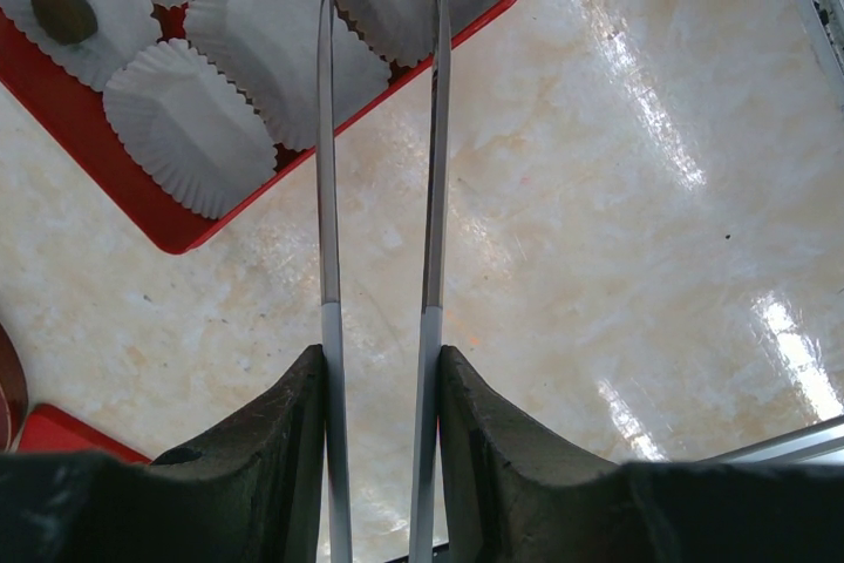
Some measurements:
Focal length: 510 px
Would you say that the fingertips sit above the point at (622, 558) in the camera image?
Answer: Yes.
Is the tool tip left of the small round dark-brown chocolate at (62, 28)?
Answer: No.
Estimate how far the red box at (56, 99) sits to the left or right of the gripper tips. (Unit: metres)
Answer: Left: 0.155 m.
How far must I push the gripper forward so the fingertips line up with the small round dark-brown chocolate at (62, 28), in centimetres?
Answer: ~17.3 cm.
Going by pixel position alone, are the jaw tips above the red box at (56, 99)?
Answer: No.
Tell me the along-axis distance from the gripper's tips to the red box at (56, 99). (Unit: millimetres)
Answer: ~136 mm.
